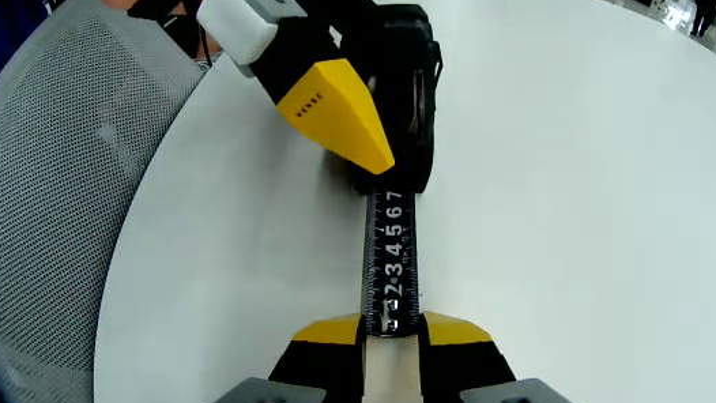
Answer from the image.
the blade distance from viewpoint ... 123 mm
the blade near [389, 255]–the black tape measure near [410, 61] distance ... 85 mm
the black tape measure distance from lens ... 119 mm
gripper opening for the blade ... 22 mm
